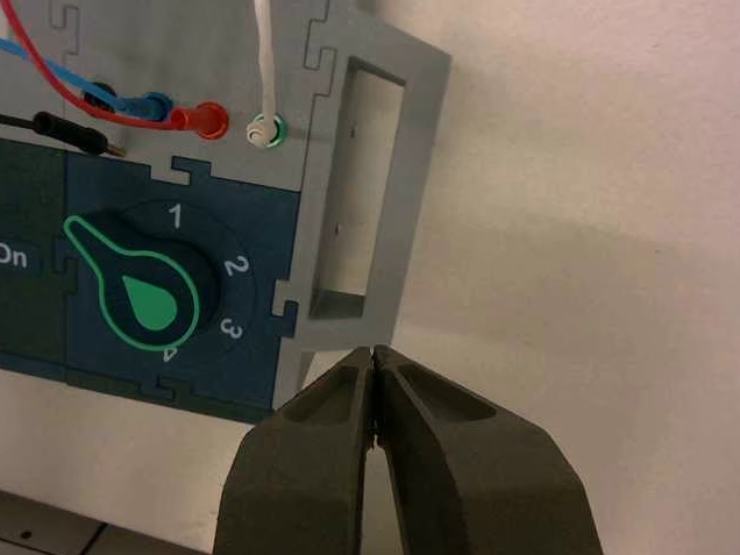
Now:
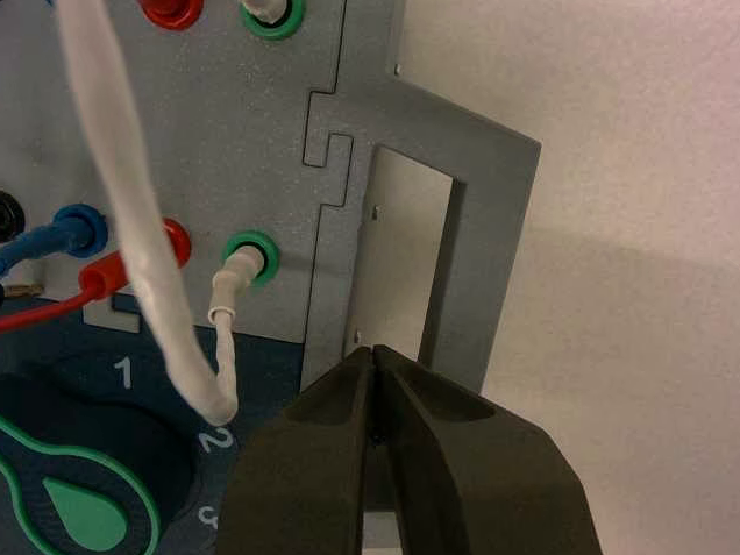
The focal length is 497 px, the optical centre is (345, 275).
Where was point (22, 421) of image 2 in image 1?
[110, 235]
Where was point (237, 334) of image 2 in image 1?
[256, 184]
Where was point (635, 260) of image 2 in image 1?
[547, 180]
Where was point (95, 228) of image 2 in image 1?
[166, 108]
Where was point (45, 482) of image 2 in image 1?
[124, 278]
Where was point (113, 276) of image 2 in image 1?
[188, 118]
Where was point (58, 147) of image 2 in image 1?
[145, 53]
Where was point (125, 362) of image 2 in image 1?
[177, 207]
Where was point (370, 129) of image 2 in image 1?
[347, 45]
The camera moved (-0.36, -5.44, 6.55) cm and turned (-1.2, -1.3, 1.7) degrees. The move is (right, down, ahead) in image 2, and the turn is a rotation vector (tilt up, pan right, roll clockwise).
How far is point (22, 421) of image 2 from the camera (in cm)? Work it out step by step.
Match in image 1: (110, 235)
Lens distortion: small
With the camera's turn undone = (110, 235) rotated by (1.2, 1.3, -1.7) degrees = (122, 232)
Disparity in y = 232 - 421 = -189 px
Pixels from centre = 232 - 275 = -43 px
Depth = (focal length * move down - pixels from centre * move ahead) / disparity = (497 * (-5.44) - (-43) * 6.55) / (-189) = (-2703.68 - (-281.65)) / (-189) = -2422.03 / (-189) = 12.8 cm
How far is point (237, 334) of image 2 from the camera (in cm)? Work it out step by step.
Match in image 1: (256, 184)
Lens distortion: small
With the camera's turn undone = (256, 184) rotated by (1.2, 1.3, -1.7) degrees = (264, 176)
Disparity in y = 176 - 334 = -158 px
Pixels from centre = 176 - 275 = -99 px
Depth = (focal length * move down - pixels from centre * move ahead) / disparity = (497 * (-5.44) - (-99) * 6.55) / (-158) = (-2703.68 - (-648.45)) / (-158) = -2055.23 / (-158) = 13.0 cm
